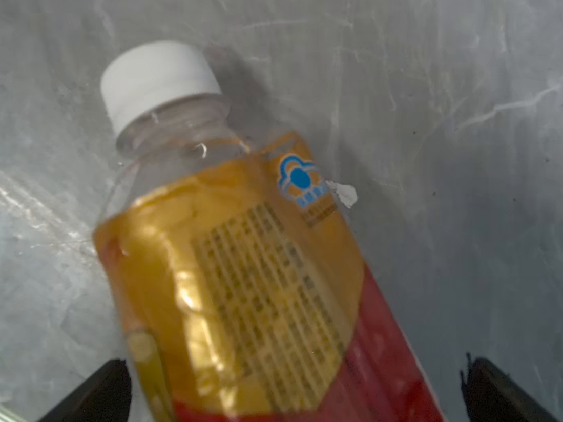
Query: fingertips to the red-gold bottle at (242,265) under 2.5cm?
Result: no
